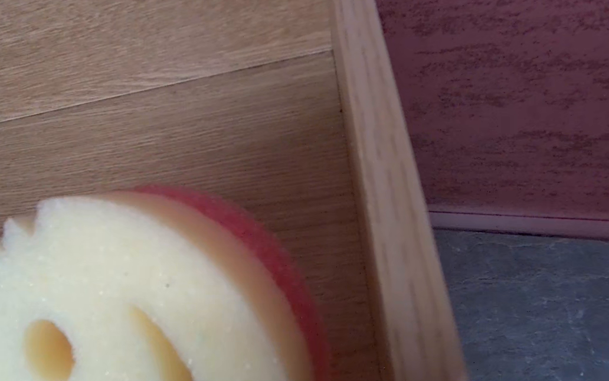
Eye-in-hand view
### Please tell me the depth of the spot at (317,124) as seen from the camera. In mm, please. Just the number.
209

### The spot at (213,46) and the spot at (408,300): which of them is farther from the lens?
spot at (213,46)

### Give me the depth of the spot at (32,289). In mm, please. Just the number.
87

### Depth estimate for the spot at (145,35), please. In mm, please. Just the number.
218

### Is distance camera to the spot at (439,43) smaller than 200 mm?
no

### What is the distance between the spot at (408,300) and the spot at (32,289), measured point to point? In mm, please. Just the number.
85

